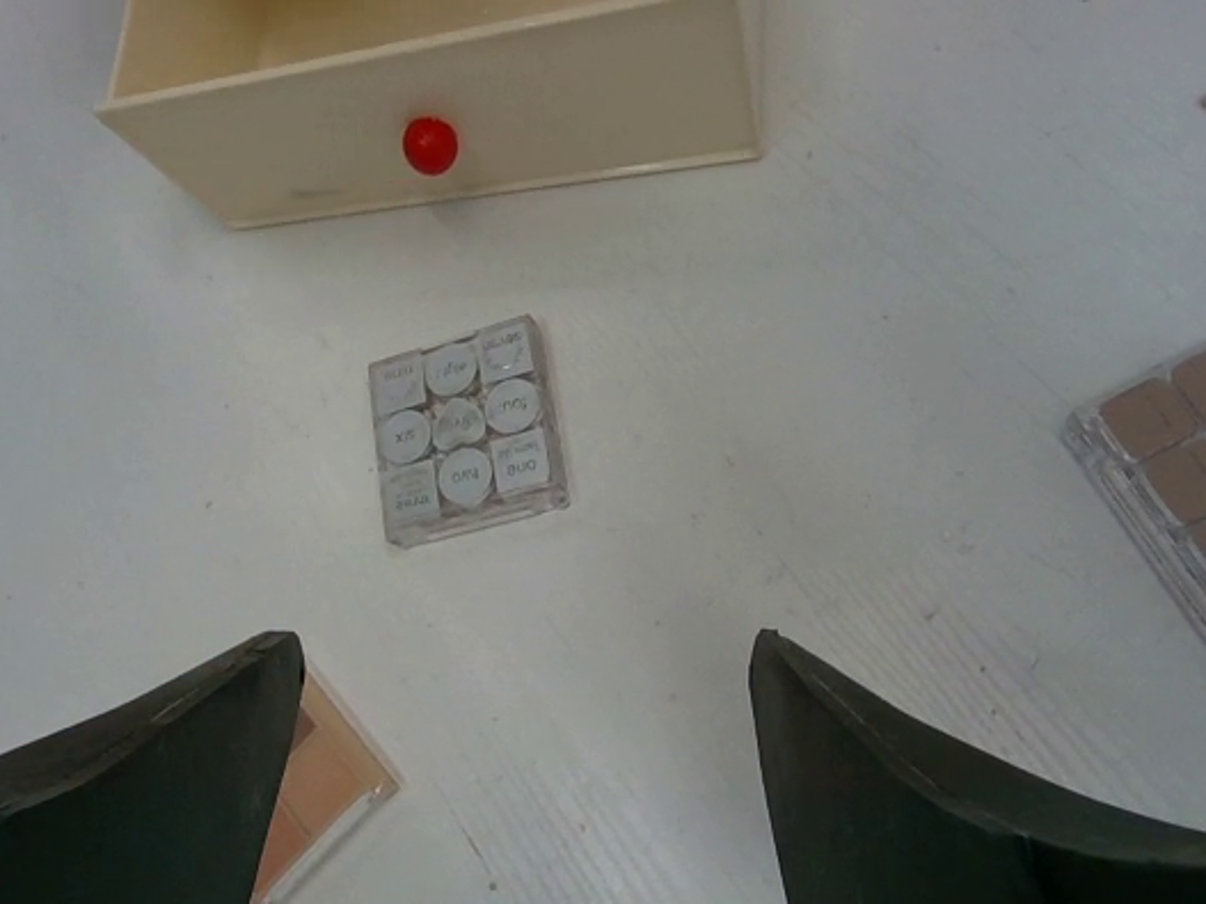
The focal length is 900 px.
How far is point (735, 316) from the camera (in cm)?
30.3
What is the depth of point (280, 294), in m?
0.366
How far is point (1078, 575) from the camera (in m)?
0.253
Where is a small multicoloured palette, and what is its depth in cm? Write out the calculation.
Location: (465, 435)
Edge pixels: (378, 454), (551, 411)
Span in pixels = √((551 − 378)² + (454 − 411)²) = 178 px
True span ≈ 6.5 cm
Distance from the camera = focal length × true span / span in pixels = 900 × 6.5 / 178 = 32.9 cm
